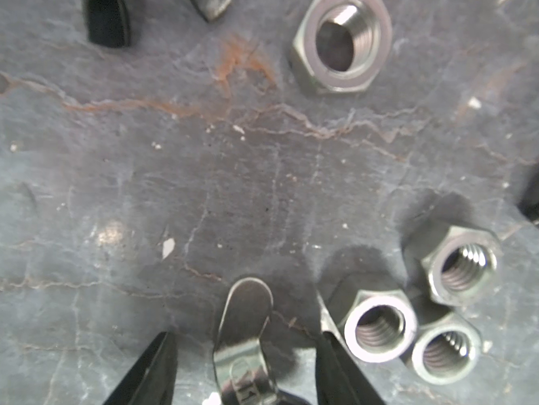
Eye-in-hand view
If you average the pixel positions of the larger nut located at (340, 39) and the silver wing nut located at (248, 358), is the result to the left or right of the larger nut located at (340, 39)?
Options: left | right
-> left
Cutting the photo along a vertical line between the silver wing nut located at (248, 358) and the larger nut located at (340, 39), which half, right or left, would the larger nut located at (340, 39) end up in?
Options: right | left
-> right
